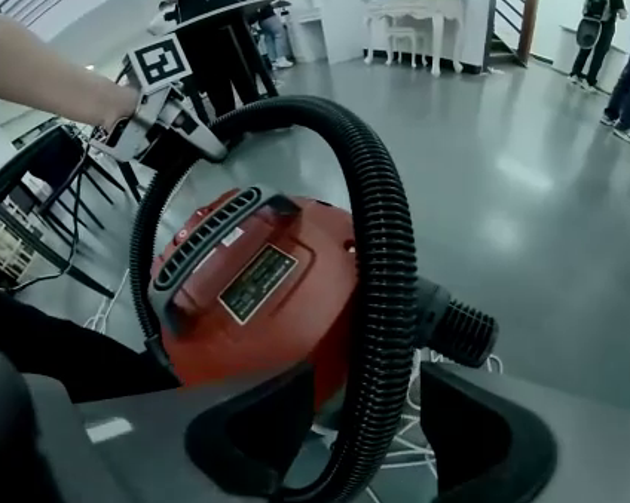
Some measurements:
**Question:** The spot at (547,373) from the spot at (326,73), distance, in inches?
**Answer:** 116.0 inches

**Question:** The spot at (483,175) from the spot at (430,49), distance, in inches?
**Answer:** 80.0 inches

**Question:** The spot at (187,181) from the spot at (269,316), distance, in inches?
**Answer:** 57.5 inches

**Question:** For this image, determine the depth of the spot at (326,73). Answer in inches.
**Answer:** 83.9 inches

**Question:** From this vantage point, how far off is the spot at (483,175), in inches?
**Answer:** 28.5 inches

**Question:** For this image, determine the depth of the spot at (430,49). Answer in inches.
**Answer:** 64.3 inches

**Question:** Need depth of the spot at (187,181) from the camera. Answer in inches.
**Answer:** 51.6 inches

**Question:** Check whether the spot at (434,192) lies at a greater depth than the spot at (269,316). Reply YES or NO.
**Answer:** YES

